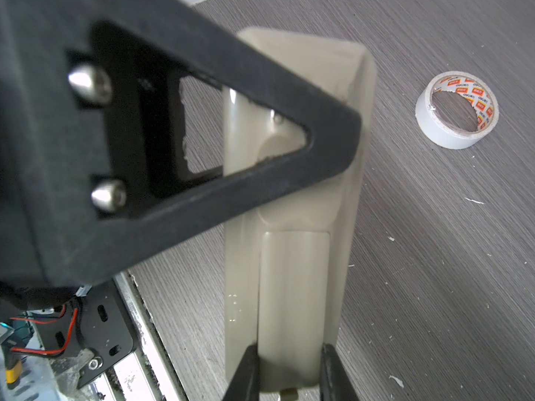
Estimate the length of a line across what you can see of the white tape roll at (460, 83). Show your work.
Actual size ≈ 9.7 cm
Opposite edges: (431, 140), (481, 82)
Apparent size = √((481 − 431)² + (140 − 82)²) = 77 px
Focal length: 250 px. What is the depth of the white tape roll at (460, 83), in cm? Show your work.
Depth = focal length × actual size ÷ apparent size = 250 × 9.7 ÷ 77 = 31.5 cm
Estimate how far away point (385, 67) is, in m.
0.348
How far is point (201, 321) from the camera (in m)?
0.256
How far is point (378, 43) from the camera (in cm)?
35.8
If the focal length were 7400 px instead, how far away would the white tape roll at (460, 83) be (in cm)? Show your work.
Depth = focal length × actual size ÷ apparent size = 7400 × 9.7 ÷ 77 = 932.2 cm
